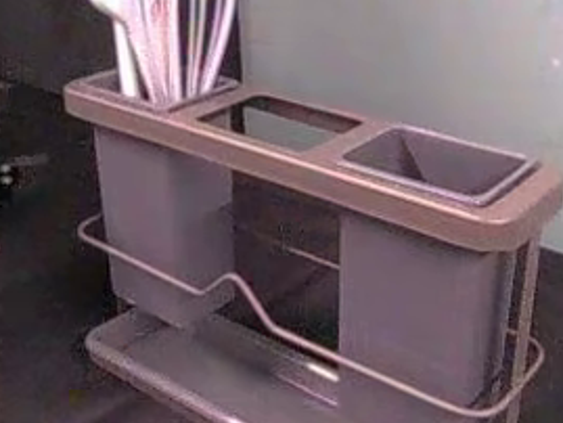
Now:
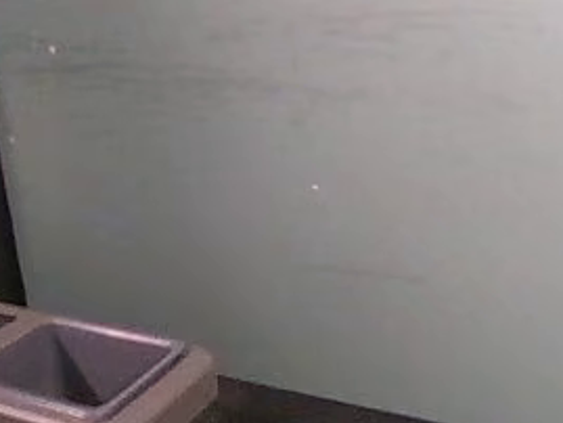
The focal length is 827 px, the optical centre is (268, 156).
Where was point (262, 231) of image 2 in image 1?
[492, 101]
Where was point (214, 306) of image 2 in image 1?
hidden
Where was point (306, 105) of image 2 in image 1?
out of view
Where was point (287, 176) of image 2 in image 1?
[528, 48]
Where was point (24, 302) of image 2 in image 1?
hidden
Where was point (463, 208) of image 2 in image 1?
out of view
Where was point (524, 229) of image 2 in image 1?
out of view
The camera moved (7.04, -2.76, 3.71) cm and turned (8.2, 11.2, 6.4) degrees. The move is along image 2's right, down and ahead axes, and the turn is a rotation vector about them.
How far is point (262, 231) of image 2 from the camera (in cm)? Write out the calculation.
Match in image 1: (492, 101)
Lens distortion: small
Without the rotation = (492, 101) rotated by (-8.2, -11.2, -6.4) degrees = (324, 205)
Shift in x = 324 - 262 = 62 px
Pixels from centre = 324 - 268 = 56 px
Depth = (focal length * move right - pixels from centre * move ahead) / shift = (827 * 7.04 - 56 * 3.71) / 62 = (5822.08 - 207.76) / 62 = 5614.32 / 62 = 90.6 cm
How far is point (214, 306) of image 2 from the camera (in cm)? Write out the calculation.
Match in image 1: hidden, so can't triangulate
Depth by eye: about 94.9 cm
